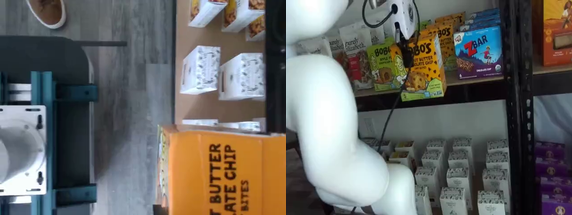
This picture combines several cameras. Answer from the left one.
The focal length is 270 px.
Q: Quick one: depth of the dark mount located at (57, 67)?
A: 656 mm
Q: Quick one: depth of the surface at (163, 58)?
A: 1034 mm
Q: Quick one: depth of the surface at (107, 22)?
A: 1014 mm
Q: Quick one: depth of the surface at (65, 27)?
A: 998 mm
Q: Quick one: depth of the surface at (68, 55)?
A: 660 mm
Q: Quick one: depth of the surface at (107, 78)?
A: 1006 mm
